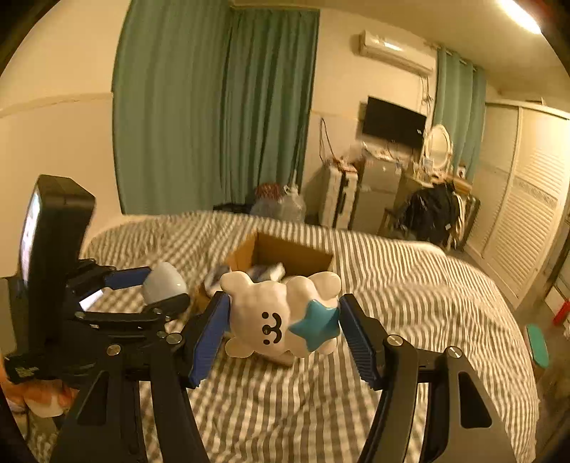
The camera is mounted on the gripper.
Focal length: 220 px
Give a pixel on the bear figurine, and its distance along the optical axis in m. column 270, row 317, 0.103 meters
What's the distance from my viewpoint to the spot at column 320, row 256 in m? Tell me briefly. Roughly 0.441 meters from the viewpoint.
